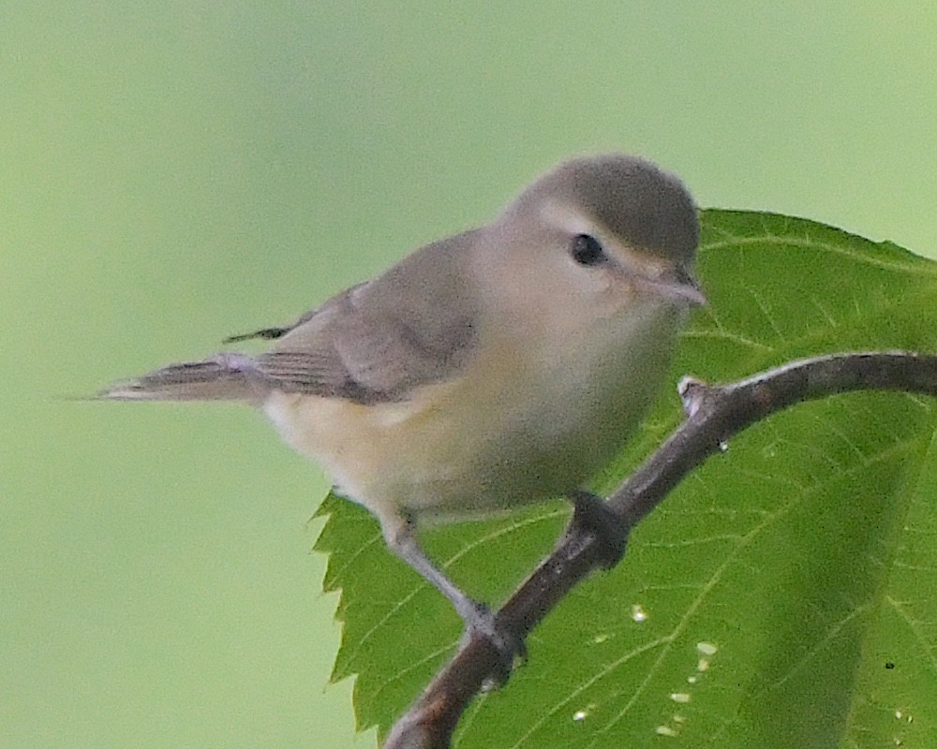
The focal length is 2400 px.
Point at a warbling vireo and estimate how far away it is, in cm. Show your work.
Position in the image: (480, 356)
Opposite edges: (110, 398), (695, 248)
Apparent size = sqrt((695 - 110)^2 + (398 - 248)^2) = 604 px
True size: about 10.3 cm
Depth = focal length * true size / apparent size = 2400 * 10.3 / 604 = 40.9 cm
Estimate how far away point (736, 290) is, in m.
0.44
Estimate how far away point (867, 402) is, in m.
0.43
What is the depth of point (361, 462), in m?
0.43
